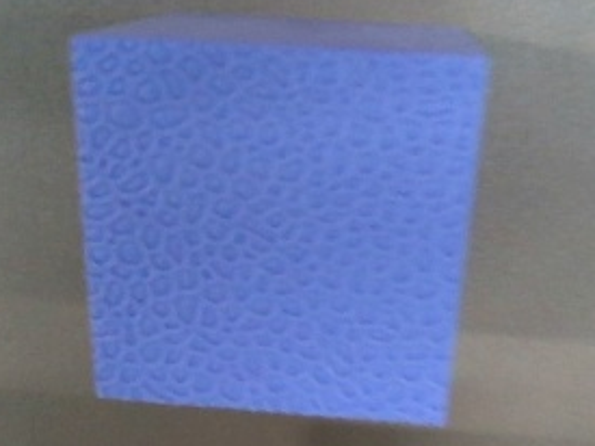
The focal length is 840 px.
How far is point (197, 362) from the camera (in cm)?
13.8
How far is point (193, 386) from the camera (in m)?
0.140
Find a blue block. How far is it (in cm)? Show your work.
Location: (280, 167)
Edges: (82, 198), (466, 228)
Apparent size = sqrt((466 - 82)^2 + (228 - 198)^2) = 385 px
Physical size: about 5.8 cm
Depth = focal length * physical size / apparent size = 840 * 5.8 / 385 = 12.7 cm
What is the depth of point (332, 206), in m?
0.124
